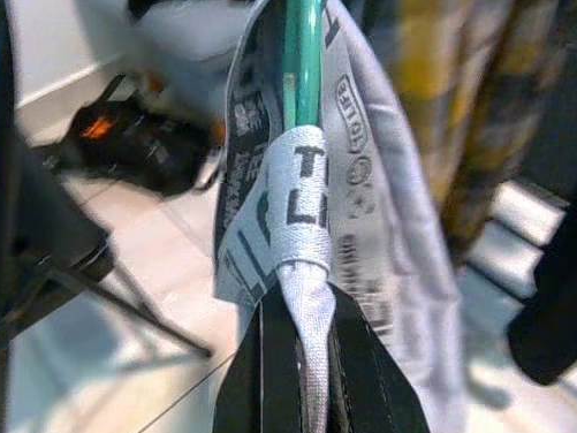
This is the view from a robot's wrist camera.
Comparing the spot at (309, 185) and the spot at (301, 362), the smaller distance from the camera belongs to the spot at (301, 362).
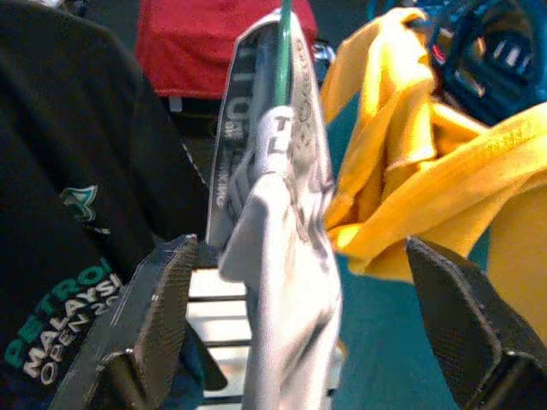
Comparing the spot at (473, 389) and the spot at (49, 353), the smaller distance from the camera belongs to the spot at (473, 389).
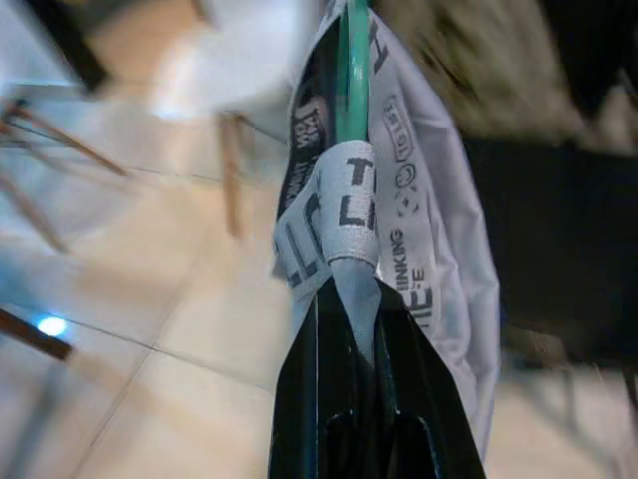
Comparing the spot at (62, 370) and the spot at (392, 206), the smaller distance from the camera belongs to the spot at (392, 206).
